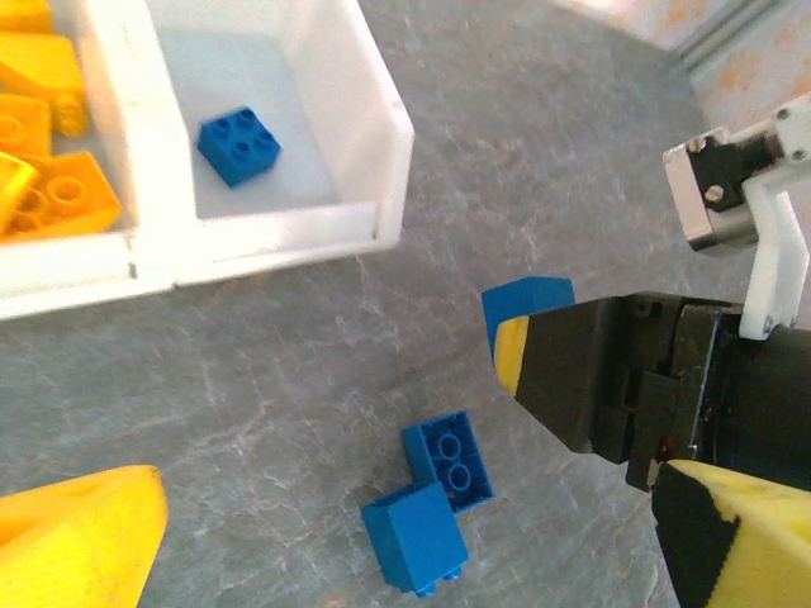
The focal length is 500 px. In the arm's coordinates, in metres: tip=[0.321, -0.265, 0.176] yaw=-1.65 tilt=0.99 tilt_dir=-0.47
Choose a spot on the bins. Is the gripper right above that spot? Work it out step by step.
Bins: at (374, 122)
Spot straight below the gripper: (229, 516)
Offset right in the picture: about 0.035 m
Offset up in the picture: about 0.188 m
Picture right, in the arm's axes = (cos(yaw), sin(yaw)) = (cos(-1.65), sin(-1.65)) = (-0.079, -0.997)
Picture up, in the arm's axes = (-sin(yaw), cos(yaw)) = (0.997, -0.079)
Move = offset right * picture right + offset up * picture up = 0.035 * (-0.079, -0.997) + 0.188 * (0.997, -0.079) = (0.185, -0.050) m
New position = tip + move = (0.321, -0.265) + (0.185, -0.050) = (0.506, -0.315) m
Distance to move = sqrt(0.185^2 + (-0.050)^2) = 0.192 m
Lined up (within 0.02 m)? 0.192 >= 0.02, so no
